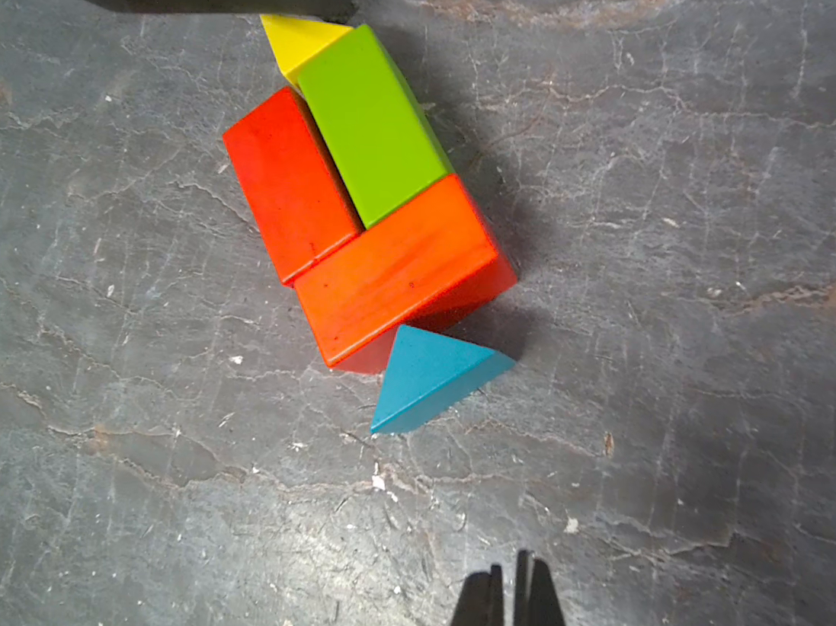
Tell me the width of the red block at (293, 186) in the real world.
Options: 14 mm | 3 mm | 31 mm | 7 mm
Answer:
31 mm
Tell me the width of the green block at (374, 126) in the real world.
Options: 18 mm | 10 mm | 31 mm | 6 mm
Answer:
31 mm
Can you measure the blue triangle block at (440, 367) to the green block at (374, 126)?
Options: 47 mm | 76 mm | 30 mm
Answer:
76 mm
